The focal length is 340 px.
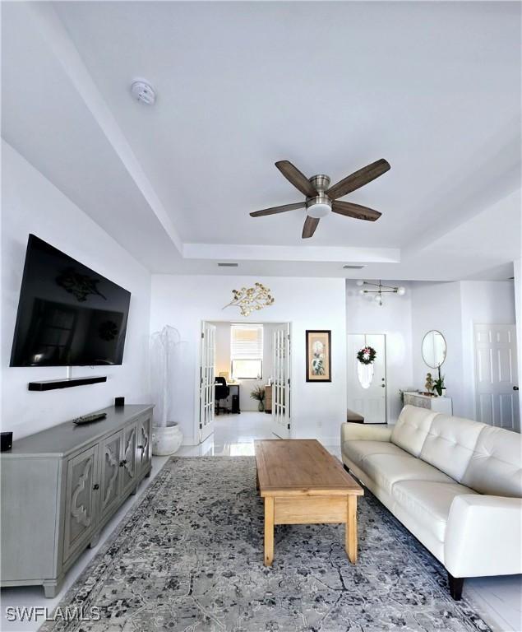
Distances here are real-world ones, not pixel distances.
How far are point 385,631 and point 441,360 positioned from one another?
522 centimetres

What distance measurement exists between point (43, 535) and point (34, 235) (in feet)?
6.11

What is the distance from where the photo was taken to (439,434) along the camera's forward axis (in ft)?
10.3

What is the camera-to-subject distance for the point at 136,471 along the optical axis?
336 centimetres

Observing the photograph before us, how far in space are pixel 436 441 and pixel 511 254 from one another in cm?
273

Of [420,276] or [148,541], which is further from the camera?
[420,276]

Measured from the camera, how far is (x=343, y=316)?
577 centimetres

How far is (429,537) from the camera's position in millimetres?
2180

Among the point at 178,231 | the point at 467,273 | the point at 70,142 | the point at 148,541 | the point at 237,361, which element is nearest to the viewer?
the point at 70,142

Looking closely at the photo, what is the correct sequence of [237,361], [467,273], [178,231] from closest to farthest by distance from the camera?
[178,231] < [467,273] < [237,361]

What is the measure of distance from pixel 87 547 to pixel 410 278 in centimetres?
548

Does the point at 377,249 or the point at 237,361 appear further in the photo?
the point at 237,361

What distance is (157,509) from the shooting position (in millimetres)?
3078

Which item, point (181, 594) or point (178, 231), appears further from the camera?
point (178, 231)

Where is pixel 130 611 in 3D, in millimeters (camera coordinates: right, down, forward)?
(-715, 1617, 1861)

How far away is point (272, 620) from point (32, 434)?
1.93 metres

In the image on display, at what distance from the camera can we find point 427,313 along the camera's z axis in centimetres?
660

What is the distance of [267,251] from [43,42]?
3.41 metres

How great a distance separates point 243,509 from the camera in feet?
10.2

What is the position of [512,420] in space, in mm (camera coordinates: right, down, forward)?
(4250, 1757, 5746)

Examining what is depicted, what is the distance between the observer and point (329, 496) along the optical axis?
2416mm

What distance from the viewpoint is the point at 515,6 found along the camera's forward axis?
1432 mm

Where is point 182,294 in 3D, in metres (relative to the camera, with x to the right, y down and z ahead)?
(-1.28, -0.36, 5.59)
